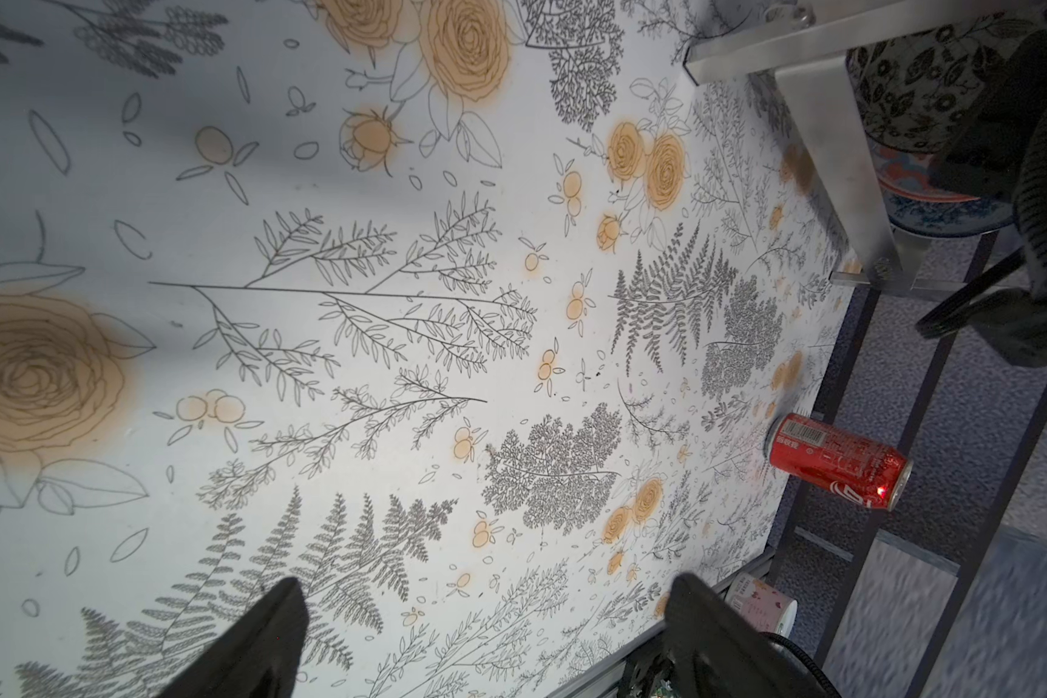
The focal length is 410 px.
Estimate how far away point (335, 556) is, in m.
0.181
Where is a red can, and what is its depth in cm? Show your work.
Position in the image: (854, 466)
Opposite edges: (826, 489), (846, 432)
Span in the image = √((846 - 826)² + (489 - 432)²) = 60 px
Real span ≈ 6.1 cm
Depth = focal length · real span / span in the image = 410 · 6.1 / 60 = 41.7 cm
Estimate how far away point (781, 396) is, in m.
0.480
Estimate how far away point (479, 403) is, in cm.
20.7
